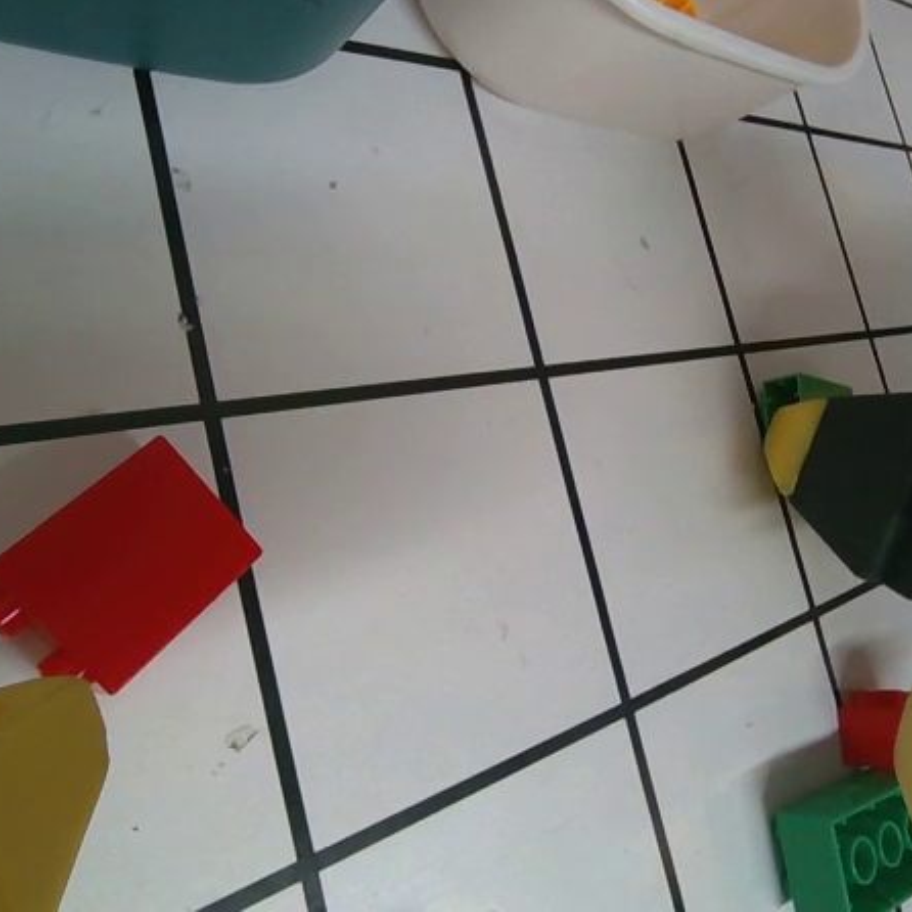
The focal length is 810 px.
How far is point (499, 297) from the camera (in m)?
0.239
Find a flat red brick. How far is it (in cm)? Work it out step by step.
Location: (115, 565)
Opposite edges: (59, 510), (173, 641)
Span in pixels = sqrt((173 - 59)^2 + (641 - 510)^2) = 174 px
Physical span ≈ 3.2 cm
Distance from the camera = focal length * physical span / span in pixels = 810 * 3.2 / 174 = 14.9 cm
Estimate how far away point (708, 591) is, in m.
0.262
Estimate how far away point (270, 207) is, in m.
0.201
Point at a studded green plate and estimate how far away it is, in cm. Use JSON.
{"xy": [851, 833], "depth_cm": 24.8}
